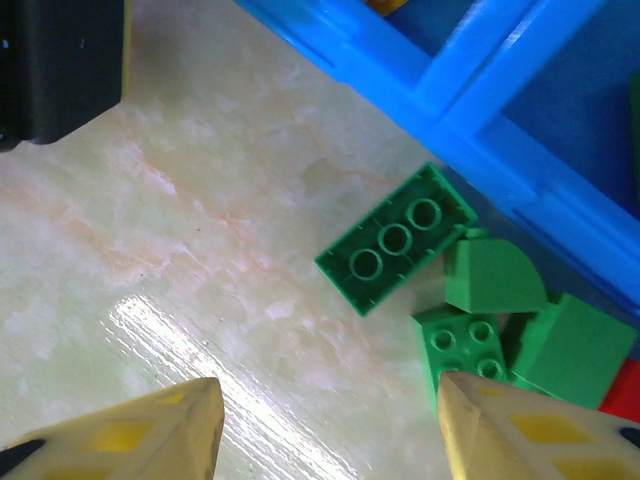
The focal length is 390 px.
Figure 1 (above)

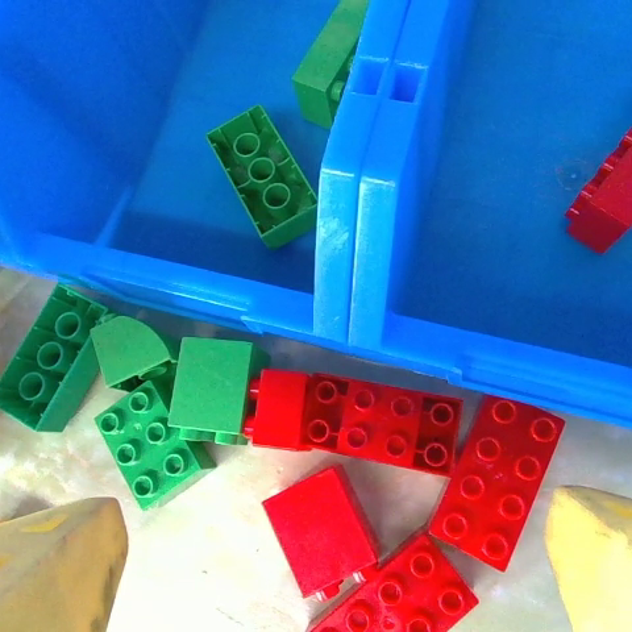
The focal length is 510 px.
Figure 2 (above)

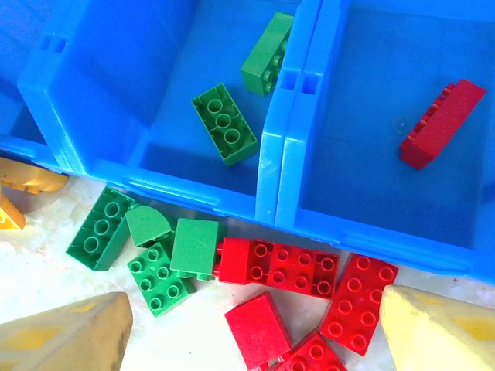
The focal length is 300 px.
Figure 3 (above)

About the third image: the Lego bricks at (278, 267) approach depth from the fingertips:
10.5 centimeters.
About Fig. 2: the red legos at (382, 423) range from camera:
21.3 centimeters.
